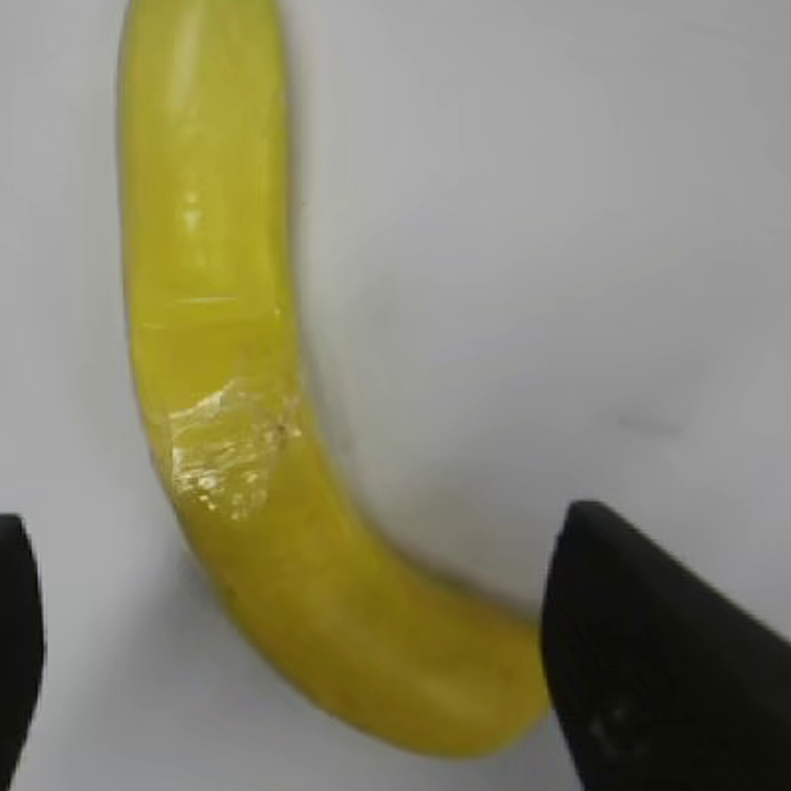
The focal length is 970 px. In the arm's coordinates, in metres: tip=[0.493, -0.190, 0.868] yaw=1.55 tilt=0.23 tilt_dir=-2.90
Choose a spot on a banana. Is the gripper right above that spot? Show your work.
Banana: pixel (391, 647)
Spot straight below the gripper: (310, 446)
Offset right in the picture ≈ 0.016 m
Offset up in the picture ≈ -0.039 m
Picture right, in the arm's axes = (cos(yaw), sin(yaw)) = (cos(1.55), sin(1.55)) = (0.021, 1.000)
Picture up, in the arm's axes = (-sin(yaw), cos(yaw)) = (-1.000, 0.021)
Move = offset right × picture right + offset up × picture up = 0.016 × (0.021, 1.000) + (-0.039) × (-1.000, 0.021) = (0.039, 0.015) m
Target = tip + move = (0.493, -0.190) + (0.039, 0.015) = (0.532, -0.175) m
Distance to move = √(0.039² + 0.015²) = 0.042 m
Lined up (within 0.02 m)? 0.042 ≥ 0.02, so no
